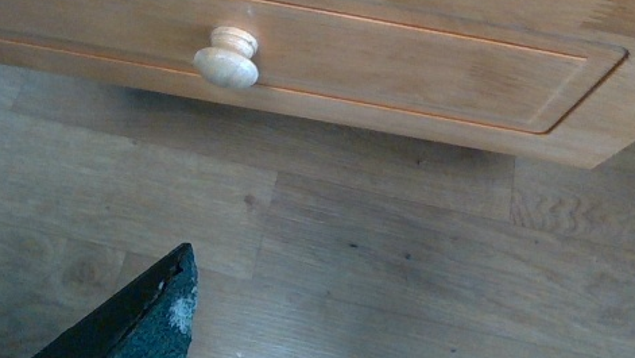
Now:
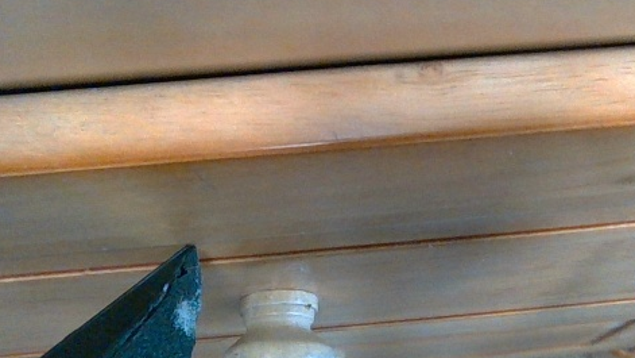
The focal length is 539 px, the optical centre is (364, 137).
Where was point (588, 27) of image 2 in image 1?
out of view
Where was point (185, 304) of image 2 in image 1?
on the gripper
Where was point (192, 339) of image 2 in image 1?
on the gripper
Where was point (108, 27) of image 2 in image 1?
out of view
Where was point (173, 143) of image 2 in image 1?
out of view
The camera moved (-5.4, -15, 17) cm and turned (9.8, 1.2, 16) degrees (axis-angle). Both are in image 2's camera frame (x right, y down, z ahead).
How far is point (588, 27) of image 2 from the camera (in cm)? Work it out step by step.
Match in image 1: out of view, so can't triangulate
Depth: about 6.9 cm
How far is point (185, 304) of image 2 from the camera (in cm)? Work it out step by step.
Match in image 1: it moves with the camera, so can't triangulate
Depth: about 8.8 cm
